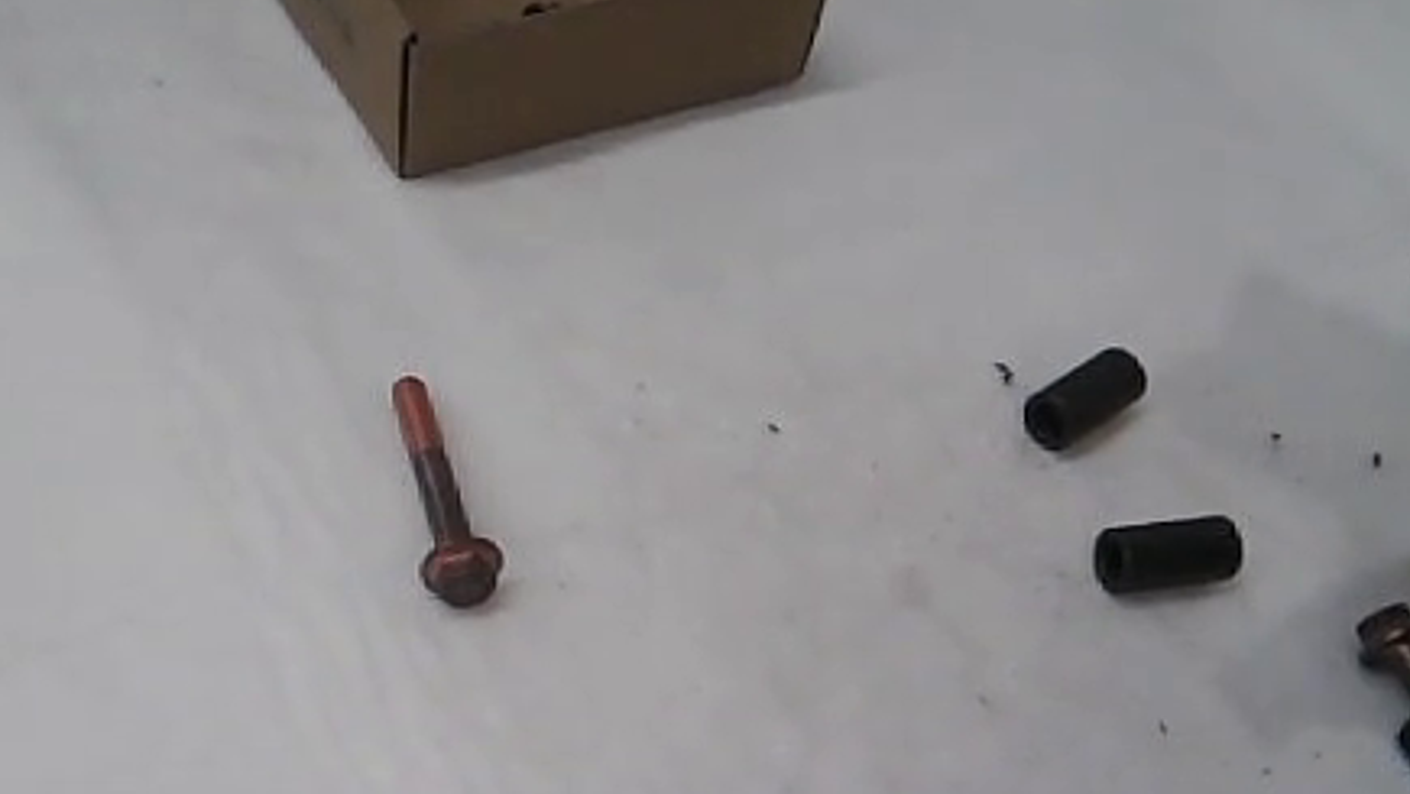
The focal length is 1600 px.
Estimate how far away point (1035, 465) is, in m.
0.449
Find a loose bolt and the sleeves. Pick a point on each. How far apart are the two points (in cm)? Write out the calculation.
Loose bolt: pixel (445, 490), depth: about 39.9 cm
Sleeves: pixel (1087, 400), depth: about 44.5 cm
Gap in the image plane: about 17.6 cm
Depth gap = 44.5 - 39.9 = 4.6 cm
Distance = sqrt(gap in the image plane^2 + depth gap^2) = sqrt(17.6^2 + 4.6^2) = 18.2 cm
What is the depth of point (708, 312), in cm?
46.5
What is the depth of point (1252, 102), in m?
0.569
